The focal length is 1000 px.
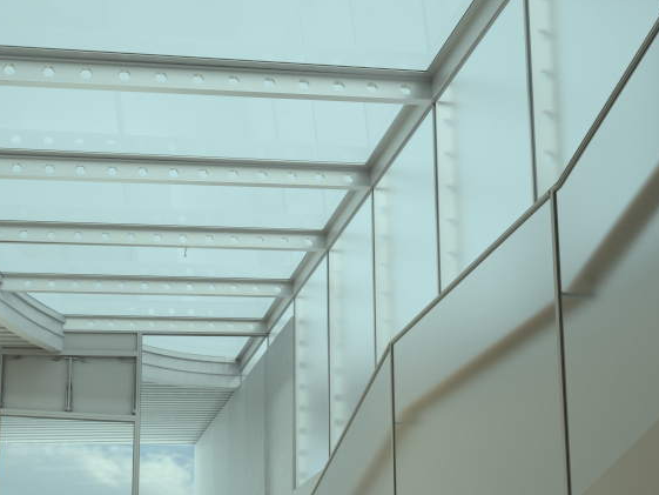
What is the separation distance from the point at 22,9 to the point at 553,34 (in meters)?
3.79

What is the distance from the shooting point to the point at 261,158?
34.2 ft

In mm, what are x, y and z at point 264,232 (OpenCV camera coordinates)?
(-768, -157, 12139)

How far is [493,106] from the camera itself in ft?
26.1

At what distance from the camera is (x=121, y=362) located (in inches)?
574

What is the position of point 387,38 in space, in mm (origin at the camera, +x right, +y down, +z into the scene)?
(439, -1601, 8679)

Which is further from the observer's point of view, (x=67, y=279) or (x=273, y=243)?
(x=67, y=279)

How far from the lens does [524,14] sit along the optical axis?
25.0 feet

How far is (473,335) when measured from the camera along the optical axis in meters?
3.73

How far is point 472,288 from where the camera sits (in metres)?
3.80

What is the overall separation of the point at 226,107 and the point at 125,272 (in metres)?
4.29

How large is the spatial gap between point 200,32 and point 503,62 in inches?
91.7

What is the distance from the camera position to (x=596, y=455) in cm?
280

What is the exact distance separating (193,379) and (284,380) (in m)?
1.73

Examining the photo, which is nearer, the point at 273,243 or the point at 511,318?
the point at 511,318

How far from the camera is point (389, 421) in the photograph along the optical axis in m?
4.53

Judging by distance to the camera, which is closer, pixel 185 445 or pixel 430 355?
pixel 430 355

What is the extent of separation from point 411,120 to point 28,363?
7.31 meters

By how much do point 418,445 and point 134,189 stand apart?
726 centimetres

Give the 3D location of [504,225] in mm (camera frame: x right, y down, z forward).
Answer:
(1238, -128, 7479)

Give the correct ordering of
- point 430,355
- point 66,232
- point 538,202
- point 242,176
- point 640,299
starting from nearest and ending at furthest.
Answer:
point 640,299 → point 538,202 → point 430,355 → point 242,176 → point 66,232

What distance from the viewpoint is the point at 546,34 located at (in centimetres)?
725

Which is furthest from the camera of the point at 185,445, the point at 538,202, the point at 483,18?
the point at 185,445
